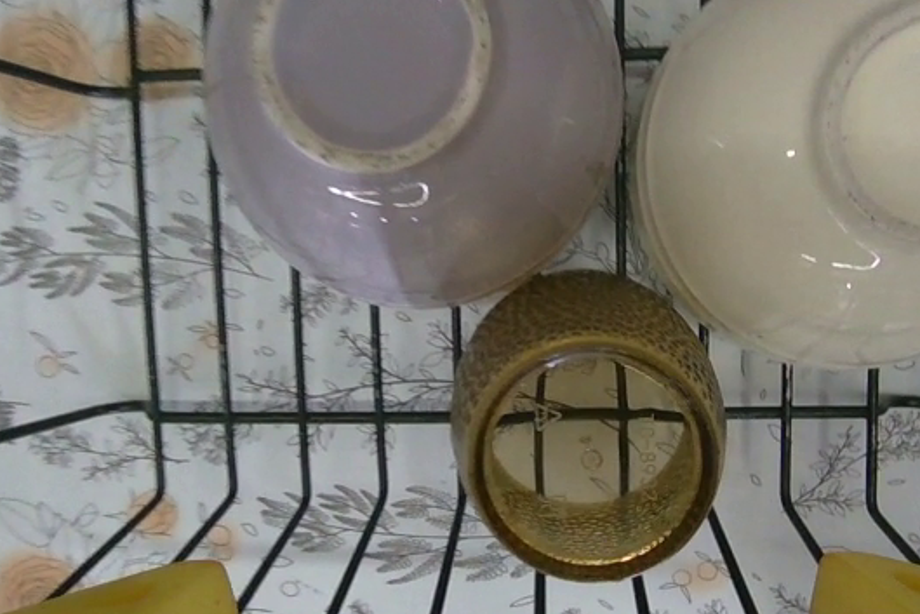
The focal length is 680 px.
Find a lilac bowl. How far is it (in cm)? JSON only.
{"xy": [414, 68], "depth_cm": 13.9}
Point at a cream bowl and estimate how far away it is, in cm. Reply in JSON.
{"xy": [851, 192], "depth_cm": 13.9}
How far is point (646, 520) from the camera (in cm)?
14.6
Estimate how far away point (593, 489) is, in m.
0.234
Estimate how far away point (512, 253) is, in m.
0.170
